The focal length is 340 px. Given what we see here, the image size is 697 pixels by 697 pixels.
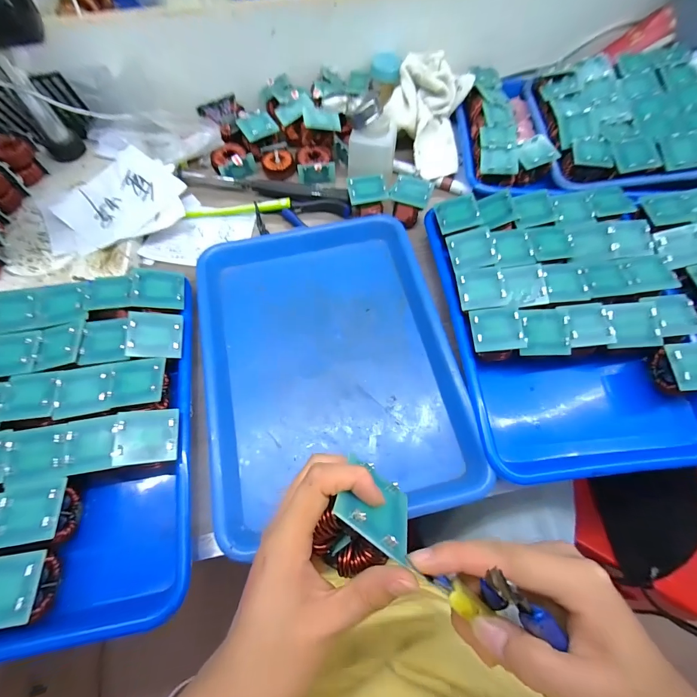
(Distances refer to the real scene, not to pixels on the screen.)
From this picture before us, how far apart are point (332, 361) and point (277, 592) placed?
0.231 metres

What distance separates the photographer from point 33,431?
0.967 ft

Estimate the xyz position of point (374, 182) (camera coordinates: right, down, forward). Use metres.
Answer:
(0.032, -0.207, 0.425)

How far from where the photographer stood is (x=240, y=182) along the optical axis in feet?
1.516

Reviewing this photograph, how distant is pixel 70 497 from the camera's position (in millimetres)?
297

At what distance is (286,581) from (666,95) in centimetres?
73.9

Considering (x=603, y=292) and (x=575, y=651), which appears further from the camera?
(x=603, y=292)

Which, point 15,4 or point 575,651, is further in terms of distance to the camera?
point 15,4

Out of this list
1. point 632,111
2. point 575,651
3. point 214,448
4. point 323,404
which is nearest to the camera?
point 575,651

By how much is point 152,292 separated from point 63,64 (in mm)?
335

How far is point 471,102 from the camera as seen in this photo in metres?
0.525

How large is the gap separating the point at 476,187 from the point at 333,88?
0.259 meters

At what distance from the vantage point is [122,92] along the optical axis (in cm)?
47.3

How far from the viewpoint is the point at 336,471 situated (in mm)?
172

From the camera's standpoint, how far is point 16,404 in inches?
12.09

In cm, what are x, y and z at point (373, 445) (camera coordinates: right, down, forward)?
(2.4, 9.5, 33.3)

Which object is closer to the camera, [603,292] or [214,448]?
[214,448]

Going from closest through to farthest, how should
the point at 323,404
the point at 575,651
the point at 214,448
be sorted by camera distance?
the point at 575,651 → the point at 214,448 → the point at 323,404

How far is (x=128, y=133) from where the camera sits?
0.469 m

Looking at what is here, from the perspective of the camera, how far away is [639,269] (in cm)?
36.7

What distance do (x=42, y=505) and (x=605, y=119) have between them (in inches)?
30.51

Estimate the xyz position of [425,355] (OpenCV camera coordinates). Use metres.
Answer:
(0.082, 0.008, 0.364)

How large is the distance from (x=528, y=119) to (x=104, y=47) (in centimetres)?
60.3
